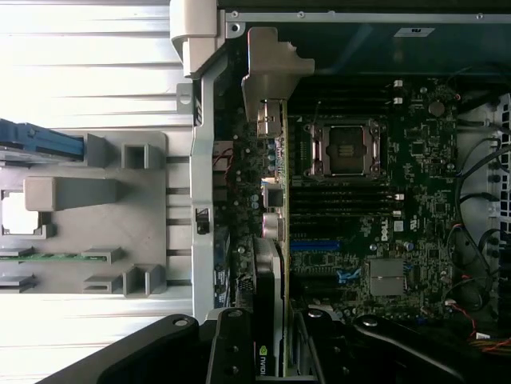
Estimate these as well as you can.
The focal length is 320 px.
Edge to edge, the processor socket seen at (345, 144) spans eight centimetres.
